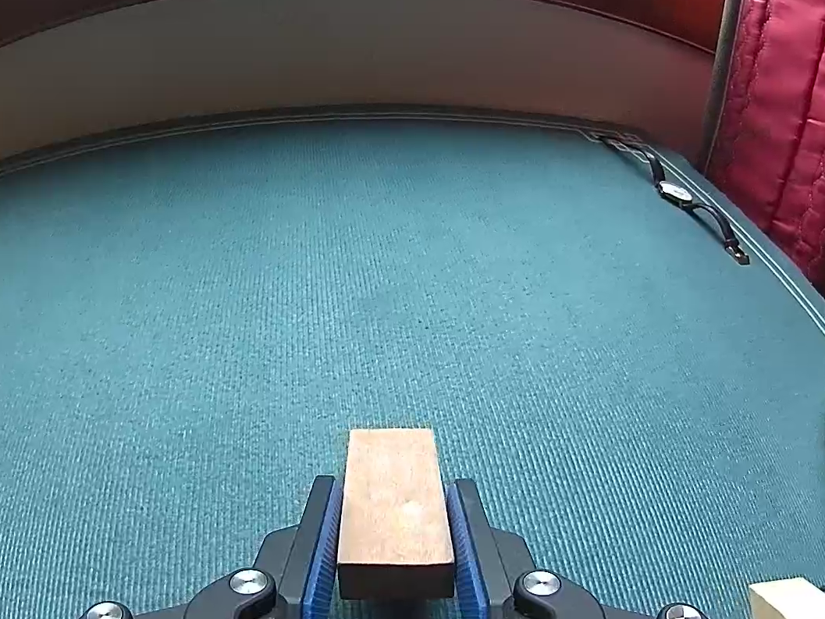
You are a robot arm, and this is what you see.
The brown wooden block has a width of 2.6 centimeters.
